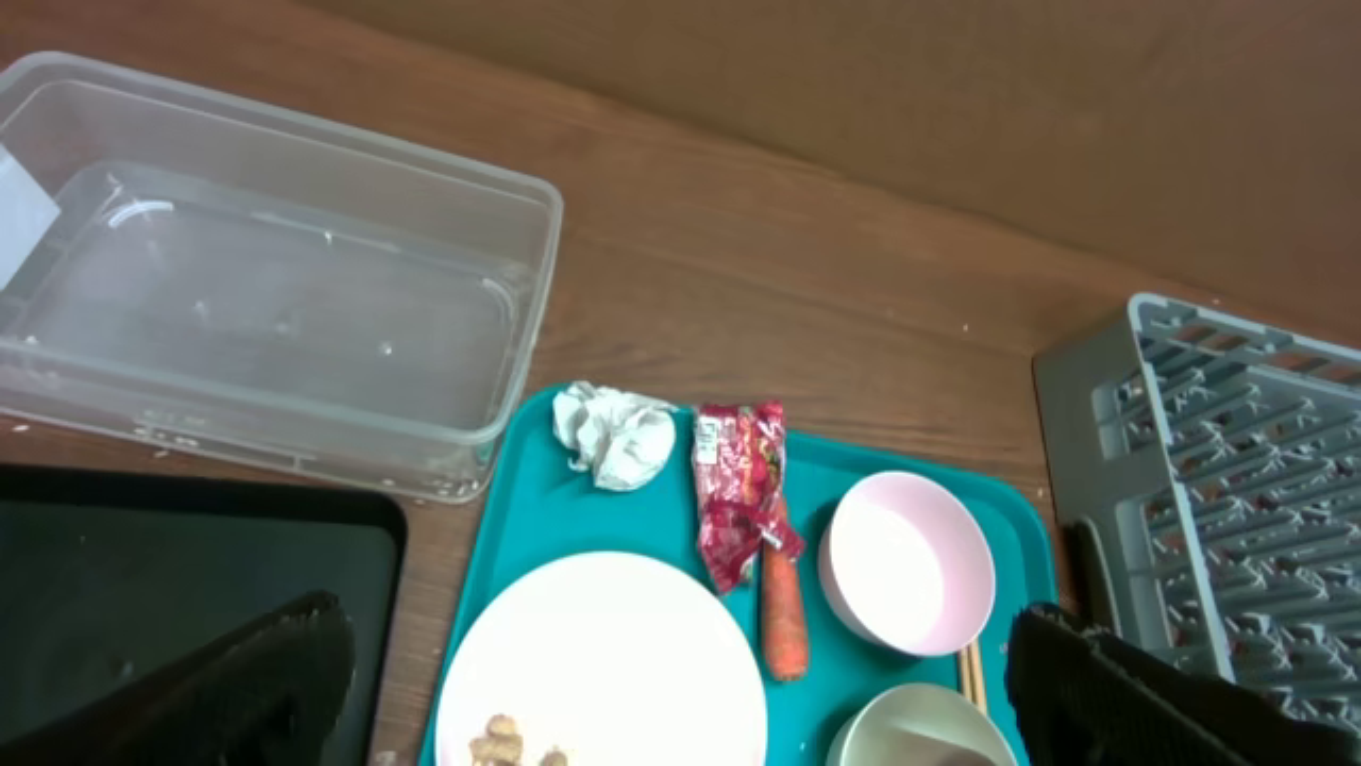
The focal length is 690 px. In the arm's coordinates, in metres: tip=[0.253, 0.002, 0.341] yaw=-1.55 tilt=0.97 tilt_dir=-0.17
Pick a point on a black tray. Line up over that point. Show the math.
Black tray: at (149, 560)
Spot straight below the gripper: (513, 721)
Gap right in the picture ≈ -0.209 m
Gap up in the picture ≈ 0.076 m
Picture right, in the arm's axes = (cos(yaw), sin(yaw)) = (cos(-1.55), sin(-1.55)) = (0.021, -1.000)
Picture up, in the arm's axes = (-sin(yaw), cos(yaw)) = (1.000, 0.021)
Move = gap right · picture right + gap up · picture up = -0.209 · (0.021, -1.000) + 0.076 · (1.000, 0.021) = (0.072, 0.211) m
Goal = tip + move = (0.253, 0.002) + (0.072, 0.211) = (0.325, 0.213) m
Length of the move = √(0.072² + 0.211²) = 0.223 m
Already lined up (within 0.02 m)? 0.223 ≥ 0.02, so no
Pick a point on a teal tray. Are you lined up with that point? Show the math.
Teal tray: at (549, 518)
Spot straight below the gripper: (513, 721)
Gap right in the picture ≈ 0.009 m
Gap up in the picture ≈ 0.121 m
Picture right, in the arm's axes = (cos(yaw), sin(yaw)) = (cos(-1.55), sin(-1.55)) = (0.021, -1.000)
Picture up, in the arm's axes = (-sin(yaw), cos(yaw)) = (1.000, 0.021)
Move = gap right · picture right + gap up · picture up = 0.009 · (0.021, -1.000) + 0.121 · (1.000, 0.021) = (0.121, -0.006) m
Goal = tip + move = (0.253, 0.002) + (0.121, -0.006) = (0.374, -0.004) m
Length of the move = √(0.121² + (-0.006)²) = 0.121 m
Lined up (within 0.02 m)? 0.121 ≥ 0.02, so no
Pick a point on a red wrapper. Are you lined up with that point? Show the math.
Red wrapper: at (738, 433)
Spot straight below the gripper: (513, 721)
Gap right in the picture ≈ 0.129 m
Gap up in the picture ≈ 0.182 m
Picture right, in the arm's axes = (cos(yaw), sin(yaw)) = (cos(-1.55), sin(-1.55)) = (0.021, -1.000)
Picture up, in the arm's axes = (-sin(yaw), cos(yaw)) = (1.000, 0.021)
Move = gap right · picture right + gap up · picture up = 0.129 · (0.021, -1.000) + 0.182 · (1.000, 0.021) = (0.185, -0.125) m
Goal = tip + move = (0.253, 0.002) + (0.185, -0.125) = (0.438, -0.123) m
Length of the move = √(0.185² + (-0.125)²) = 0.223 m
Lined up (within 0.02 m)? 0.223 ≥ 0.02, so no
